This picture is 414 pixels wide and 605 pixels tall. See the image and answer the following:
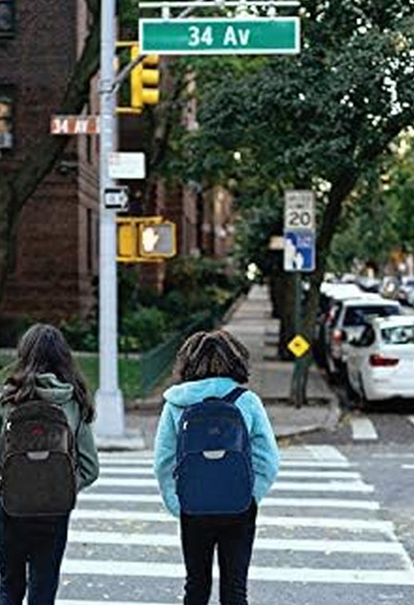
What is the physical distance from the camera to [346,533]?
35.8ft

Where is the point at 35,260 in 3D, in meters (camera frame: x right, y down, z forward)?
(-4.22, -1.04, 34.74)

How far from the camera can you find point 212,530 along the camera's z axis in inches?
233

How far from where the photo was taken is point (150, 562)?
9688mm

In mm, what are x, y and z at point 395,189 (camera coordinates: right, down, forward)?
(7395, -4420, 55056)

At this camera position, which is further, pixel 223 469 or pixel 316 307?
pixel 316 307

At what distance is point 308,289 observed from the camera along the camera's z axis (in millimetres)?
26069

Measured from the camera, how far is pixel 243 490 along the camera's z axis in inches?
230

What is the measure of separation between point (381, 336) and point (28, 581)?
17.1 metres

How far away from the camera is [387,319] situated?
77.3 ft

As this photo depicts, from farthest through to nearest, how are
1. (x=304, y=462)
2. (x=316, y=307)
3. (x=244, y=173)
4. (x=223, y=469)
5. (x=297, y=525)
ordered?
1. (x=244, y=173)
2. (x=316, y=307)
3. (x=304, y=462)
4. (x=297, y=525)
5. (x=223, y=469)

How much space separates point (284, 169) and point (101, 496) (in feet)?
36.8

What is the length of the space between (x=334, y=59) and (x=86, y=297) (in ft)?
52.5

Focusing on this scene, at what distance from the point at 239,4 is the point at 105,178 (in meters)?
2.87

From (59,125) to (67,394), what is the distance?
13.4 m

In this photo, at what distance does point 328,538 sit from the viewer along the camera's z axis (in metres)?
10.7

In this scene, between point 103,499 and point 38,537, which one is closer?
point 38,537

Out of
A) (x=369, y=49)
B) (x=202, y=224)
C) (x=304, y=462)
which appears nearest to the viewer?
(x=304, y=462)

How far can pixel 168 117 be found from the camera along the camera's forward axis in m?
36.3

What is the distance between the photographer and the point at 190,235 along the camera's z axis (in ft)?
219

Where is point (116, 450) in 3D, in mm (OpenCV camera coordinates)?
(-1151, 1896, 17947)

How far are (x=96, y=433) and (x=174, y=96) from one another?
19398mm
